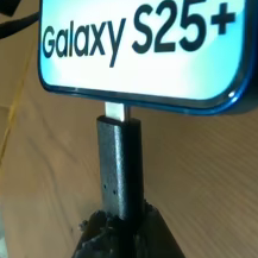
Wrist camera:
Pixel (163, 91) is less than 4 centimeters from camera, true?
no
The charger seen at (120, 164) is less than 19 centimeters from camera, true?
yes
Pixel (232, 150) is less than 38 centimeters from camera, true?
yes
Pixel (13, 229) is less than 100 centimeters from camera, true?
yes
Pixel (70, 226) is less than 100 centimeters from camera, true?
yes
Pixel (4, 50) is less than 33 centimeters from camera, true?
no
